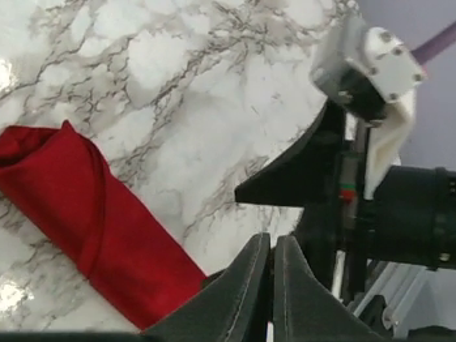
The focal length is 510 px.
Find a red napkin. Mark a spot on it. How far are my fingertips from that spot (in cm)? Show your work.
Where the fingertips would meet: at (272, 245), depth ≈ 14.9 cm
Red napkin: at (51, 171), depth ≈ 29.8 cm
Forward = object depth - fingertip depth = 29.8 - 14.9 = 14.9 cm
Right of the fingertips ≈ -13.6 cm
Down from the fingertips ≈ -2.4 cm
Total distance = √(forward² + right² + down²) = √(14.9² + (-13.6)² + (-2.4)²) = 20.3 cm
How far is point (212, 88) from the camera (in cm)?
45.8
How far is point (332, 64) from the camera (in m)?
0.23
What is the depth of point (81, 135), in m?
0.33
